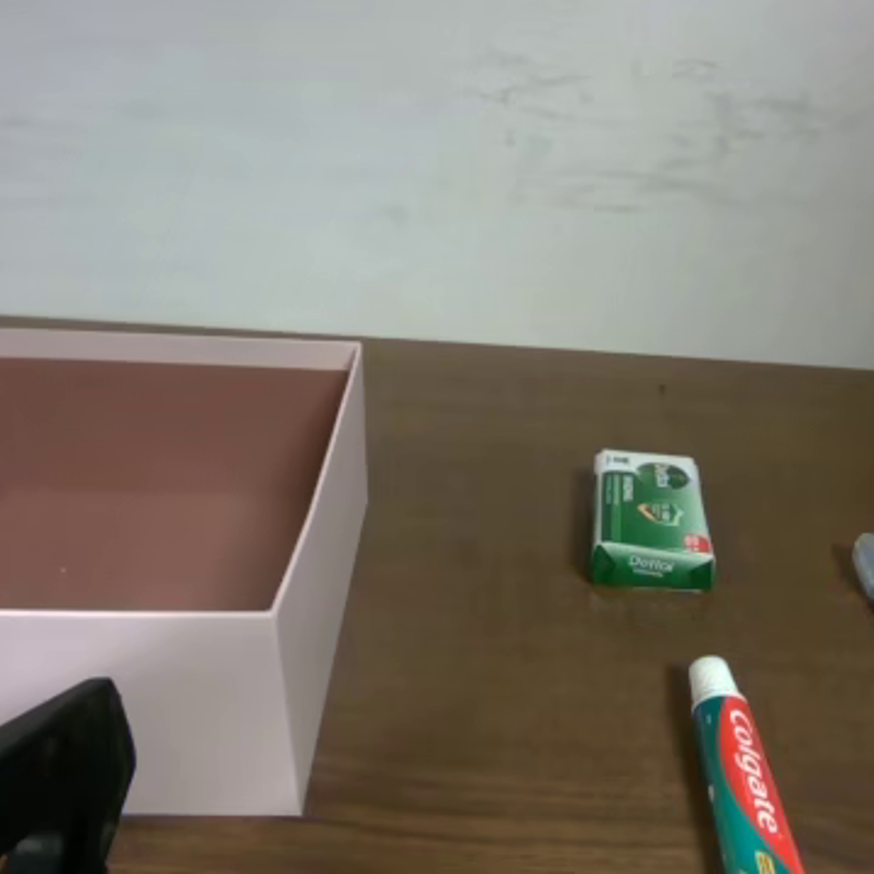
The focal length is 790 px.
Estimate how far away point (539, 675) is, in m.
0.326
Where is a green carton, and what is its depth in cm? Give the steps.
Location: (648, 524)
Edges: (595, 519), (705, 522)
Size in the image = sqrt((705 - 595)^2 + (522 - 519)^2) = 110 px
Real size: about 5.3 cm
Distance = focal length * real size / size in the image = 790 * 5.3 / 110 = 38.1 cm
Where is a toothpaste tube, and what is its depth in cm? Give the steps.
Location: (746, 804)
Edges: (707, 778), (765, 761)
Size in the image = sqrt((765 - 707)^2 + (778 - 761)^2) = 60 px
Real size: about 2.1 cm
Distance = focal length * real size / size in the image = 790 * 2.1 / 60 = 27.6 cm
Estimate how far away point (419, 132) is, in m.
0.555
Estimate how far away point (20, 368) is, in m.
0.378
